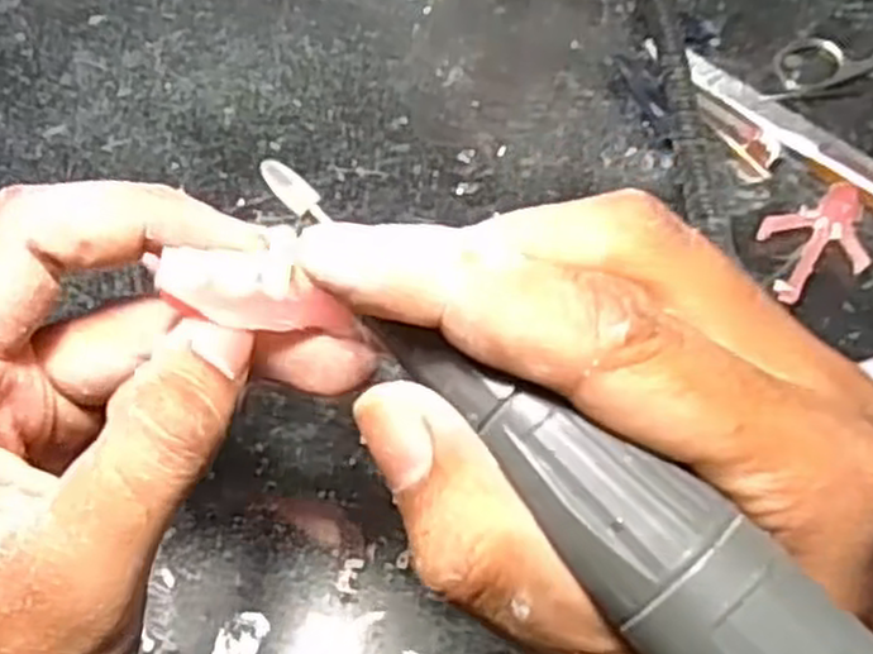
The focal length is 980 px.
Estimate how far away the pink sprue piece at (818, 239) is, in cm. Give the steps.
Endpoints: (758, 241), (861, 197)
Actual size ~ 3.8 cm
Apparent size = sqrt((861 - 758)**2 + (241 - 197)**2) = 112 px
Distance from the camera = focal length * actual size / apparent size = 980 * 3.8 / 112 = 33.2 cm
